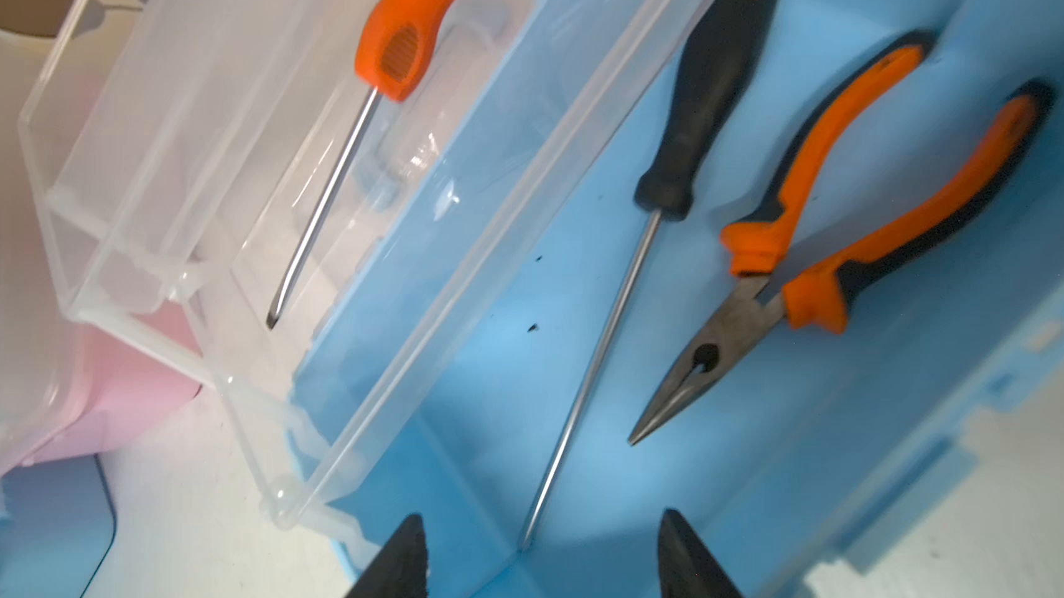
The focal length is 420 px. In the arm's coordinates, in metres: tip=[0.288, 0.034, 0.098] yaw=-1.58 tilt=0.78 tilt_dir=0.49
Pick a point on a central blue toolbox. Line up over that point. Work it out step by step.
Central blue toolbox: pixel (756, 473)
Where the gripper would land: (617, 478)
Offset right in the picture ≈ 0.051 m
Offset up in the picture ≈ 0.005 m
Picture right, in the arm's axes = (cos(yaw), sin(yaw)) = (cos(-1.58), sin(-1.58)) = (-0.009, -1.000)
Picture up, in the arm's axes = (-sin(yaw), cos(yaw)) = (1.000, -0.009)
Move = offset right × picture right + offset up × picture up = 0.051 × (-0.009, -1.000) + 0.005 × (1.000, -0.009) = (0.005, -0.051) m
New position = tip + move = (0.288, 0.034) + (0.005, -0.051) = (0.293, -0.017) m
Distance to move = √(0.005² + (-0.051)²) = 0.051 m
Lined up to begin with (within 0.02 m)? 0.051 ≥ 0.02, so no
